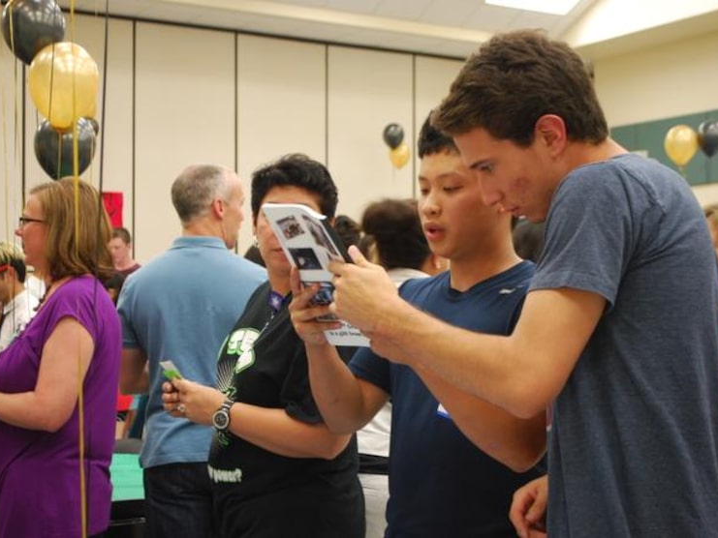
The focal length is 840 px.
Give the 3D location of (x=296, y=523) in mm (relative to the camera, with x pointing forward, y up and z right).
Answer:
(1732, -527, -130)

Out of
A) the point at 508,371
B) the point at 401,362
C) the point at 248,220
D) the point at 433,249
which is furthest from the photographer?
the point at 248,220

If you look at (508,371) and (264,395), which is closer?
(508,371)

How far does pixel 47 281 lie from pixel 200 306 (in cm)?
52

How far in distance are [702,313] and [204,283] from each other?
5.84 feet

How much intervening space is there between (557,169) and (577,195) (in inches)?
4.6

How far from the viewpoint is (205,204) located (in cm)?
281

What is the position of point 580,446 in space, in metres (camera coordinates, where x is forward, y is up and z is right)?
(1.15, -0.24, 0.30)

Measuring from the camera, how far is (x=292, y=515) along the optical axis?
1.73m

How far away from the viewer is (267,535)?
174 centimetres

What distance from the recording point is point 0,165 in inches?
340

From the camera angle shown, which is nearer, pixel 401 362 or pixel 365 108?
pixel 401 362

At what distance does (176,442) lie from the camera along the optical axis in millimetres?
2467

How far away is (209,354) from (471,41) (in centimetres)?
874

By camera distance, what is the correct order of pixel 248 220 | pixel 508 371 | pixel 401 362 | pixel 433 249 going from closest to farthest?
pixel 508 371, pixel 401 362, pixel 433 249, pixel 248 220

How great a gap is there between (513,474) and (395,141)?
8999 mm

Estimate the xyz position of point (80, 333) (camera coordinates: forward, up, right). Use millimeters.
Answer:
(2053, -159, -685)

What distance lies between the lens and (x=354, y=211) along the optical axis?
1075 cm

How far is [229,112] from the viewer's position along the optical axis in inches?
393

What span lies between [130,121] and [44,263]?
24.9 ft

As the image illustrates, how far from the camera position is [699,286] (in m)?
1.13

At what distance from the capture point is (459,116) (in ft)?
4.03

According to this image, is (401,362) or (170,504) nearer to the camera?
(401,362)
